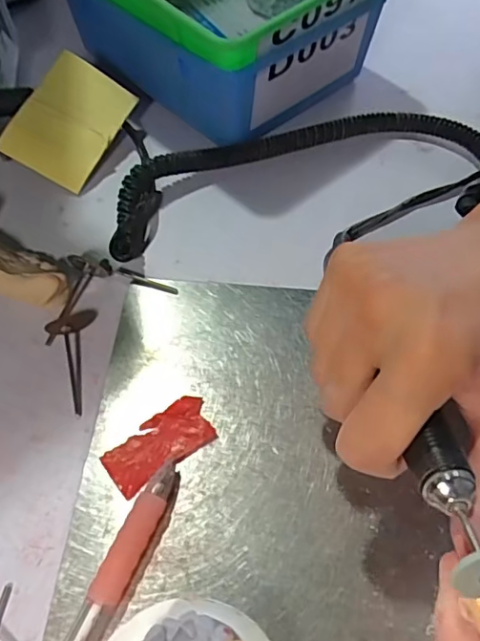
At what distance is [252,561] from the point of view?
22.0cm

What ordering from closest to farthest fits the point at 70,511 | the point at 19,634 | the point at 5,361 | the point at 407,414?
1. the point at 407,414
2. the point at 19,634
3. the point at 70,511
4. the point at 5,361

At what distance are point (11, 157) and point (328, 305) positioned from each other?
0.702ft

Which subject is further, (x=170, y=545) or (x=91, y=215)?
(x=91, y=215)

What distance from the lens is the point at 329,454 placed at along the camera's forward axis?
24.1 centimetres

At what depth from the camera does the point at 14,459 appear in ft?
0.80

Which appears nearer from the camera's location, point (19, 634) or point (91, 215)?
point (19, 634)

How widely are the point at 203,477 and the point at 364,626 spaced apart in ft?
0.27

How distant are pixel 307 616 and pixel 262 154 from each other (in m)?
0.25

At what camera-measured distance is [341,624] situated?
0.21 metres

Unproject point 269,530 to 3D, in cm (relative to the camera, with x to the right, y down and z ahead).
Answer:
(1.2, 8.5, 22.6)

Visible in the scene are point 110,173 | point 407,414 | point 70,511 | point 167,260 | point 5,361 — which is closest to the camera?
point 407,414

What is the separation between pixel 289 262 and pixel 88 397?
125 mm

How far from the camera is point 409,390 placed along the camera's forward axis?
17.2 cm

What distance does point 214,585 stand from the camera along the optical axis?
21.5cm

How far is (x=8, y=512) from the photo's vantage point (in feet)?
0.76

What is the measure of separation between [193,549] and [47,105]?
256mm

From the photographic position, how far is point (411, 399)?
0.563ft

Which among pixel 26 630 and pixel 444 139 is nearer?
pixel 26 630

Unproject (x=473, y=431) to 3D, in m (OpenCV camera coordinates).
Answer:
(0.081, 0.038, 0.191)

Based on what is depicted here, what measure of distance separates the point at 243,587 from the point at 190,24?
26.2 cm

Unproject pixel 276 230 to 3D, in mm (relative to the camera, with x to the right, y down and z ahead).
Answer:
(21, -51, 315)

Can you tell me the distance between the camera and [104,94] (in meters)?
0.34
